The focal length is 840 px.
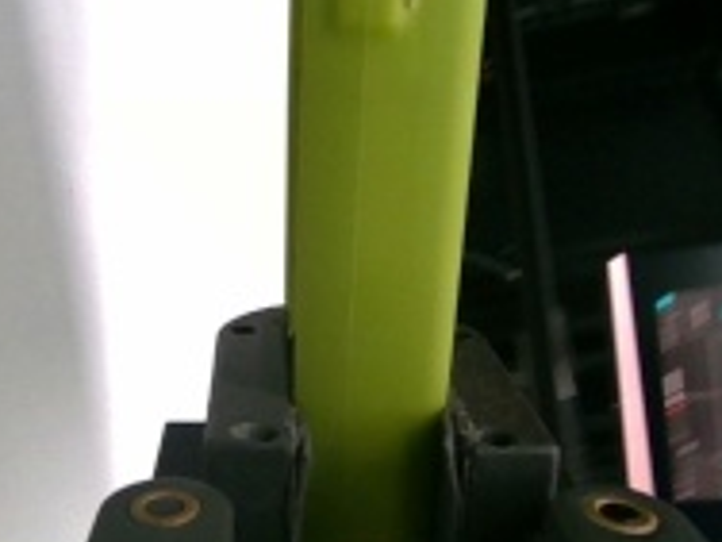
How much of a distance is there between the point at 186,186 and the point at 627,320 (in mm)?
1536

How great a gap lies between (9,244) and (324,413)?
120 millimetres

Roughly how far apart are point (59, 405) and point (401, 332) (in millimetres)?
130

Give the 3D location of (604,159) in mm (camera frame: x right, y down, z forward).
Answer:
(480, -220, 1754)

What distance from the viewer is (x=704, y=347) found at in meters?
1.664

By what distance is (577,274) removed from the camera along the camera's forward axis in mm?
1712

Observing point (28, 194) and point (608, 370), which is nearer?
point (28, 194)

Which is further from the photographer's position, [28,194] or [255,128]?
[255,128]

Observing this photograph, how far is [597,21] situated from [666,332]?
2.271ft

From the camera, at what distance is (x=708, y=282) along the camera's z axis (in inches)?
64.98

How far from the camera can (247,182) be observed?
0.327 metres

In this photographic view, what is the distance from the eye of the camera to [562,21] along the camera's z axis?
1.895 m

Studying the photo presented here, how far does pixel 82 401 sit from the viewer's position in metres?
0.192

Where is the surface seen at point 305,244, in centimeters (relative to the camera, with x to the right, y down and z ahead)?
(-0.5, -0.2, 7.6)

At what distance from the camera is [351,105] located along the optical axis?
0.072m

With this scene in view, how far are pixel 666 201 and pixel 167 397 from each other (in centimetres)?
157.5

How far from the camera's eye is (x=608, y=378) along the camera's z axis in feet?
5.726

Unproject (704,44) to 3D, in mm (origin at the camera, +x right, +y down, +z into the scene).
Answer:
(699, -464, 1839)

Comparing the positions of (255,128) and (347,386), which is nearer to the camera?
(347,386)

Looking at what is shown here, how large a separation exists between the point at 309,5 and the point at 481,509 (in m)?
0.046

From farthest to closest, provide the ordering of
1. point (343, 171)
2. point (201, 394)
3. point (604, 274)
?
point (604, 274), point (201, 394), point (343, 171)

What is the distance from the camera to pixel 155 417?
22.6 centimetres

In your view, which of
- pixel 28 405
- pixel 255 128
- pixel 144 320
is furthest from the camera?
pixel 255 128
